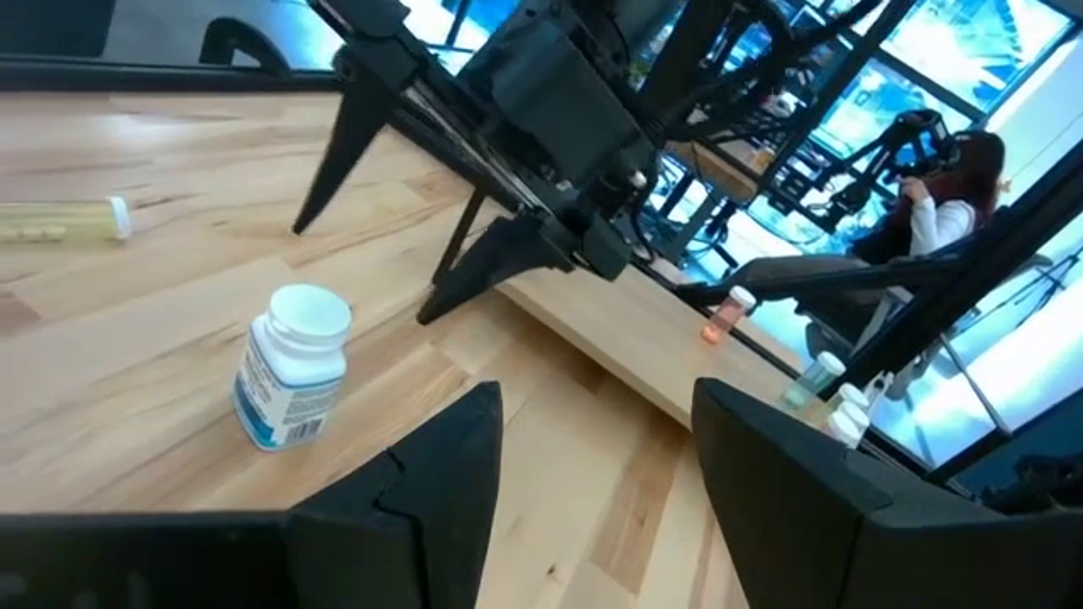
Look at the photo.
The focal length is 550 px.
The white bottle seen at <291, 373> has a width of 52 millimeters.
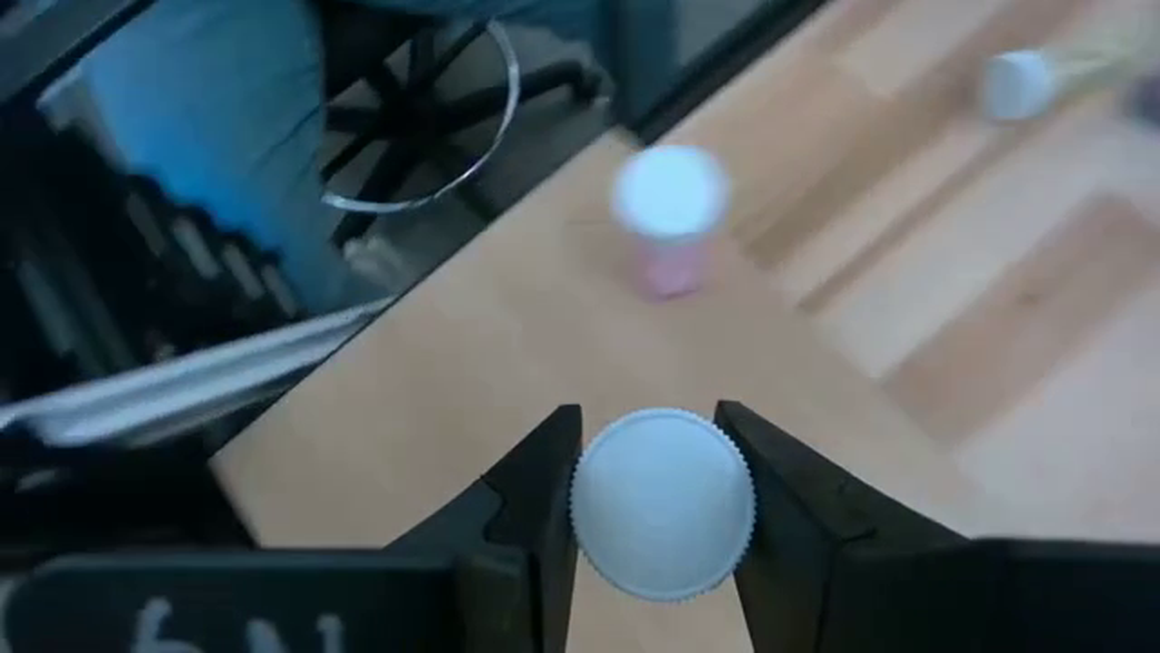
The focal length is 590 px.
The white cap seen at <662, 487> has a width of 26 millimeters.
